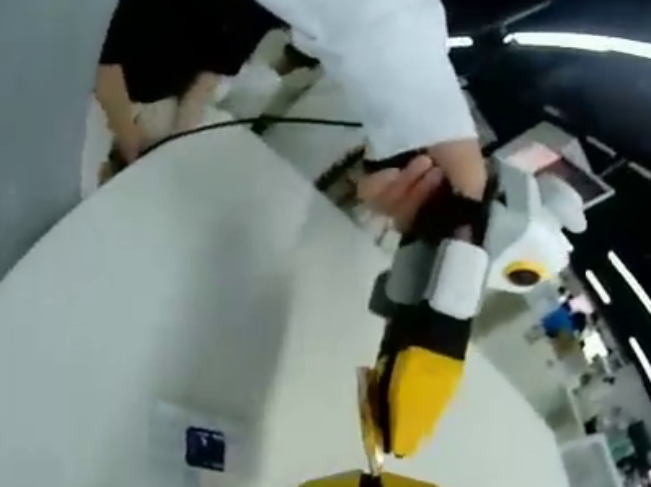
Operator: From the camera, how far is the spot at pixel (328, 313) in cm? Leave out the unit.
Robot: 31.1
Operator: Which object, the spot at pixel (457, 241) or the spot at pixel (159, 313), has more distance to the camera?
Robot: spot at pixel (159, 313)
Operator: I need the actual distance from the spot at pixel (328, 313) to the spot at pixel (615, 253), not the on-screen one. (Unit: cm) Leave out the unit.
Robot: 510.8
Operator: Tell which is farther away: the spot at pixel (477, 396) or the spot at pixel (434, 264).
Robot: spot at pixel (477, 396)
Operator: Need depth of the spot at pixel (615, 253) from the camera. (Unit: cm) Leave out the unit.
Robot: 354.4
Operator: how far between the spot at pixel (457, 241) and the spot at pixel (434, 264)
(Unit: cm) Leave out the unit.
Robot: 1.5
